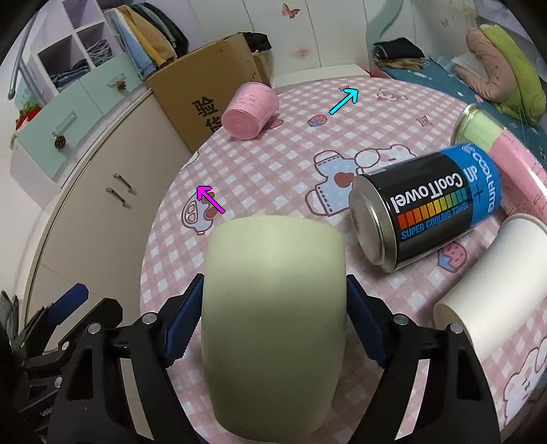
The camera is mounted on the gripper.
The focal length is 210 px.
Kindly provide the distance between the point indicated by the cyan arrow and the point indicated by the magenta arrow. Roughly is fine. As the crow flies, the point indicated by the cyan arrow to the point indicated by the magenta arrow is 29cm.
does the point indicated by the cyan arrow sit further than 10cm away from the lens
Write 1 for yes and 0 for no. 1
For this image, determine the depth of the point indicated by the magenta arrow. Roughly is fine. The estimated depth of the point indicated by the magenta arrow from the camera is 25cm.
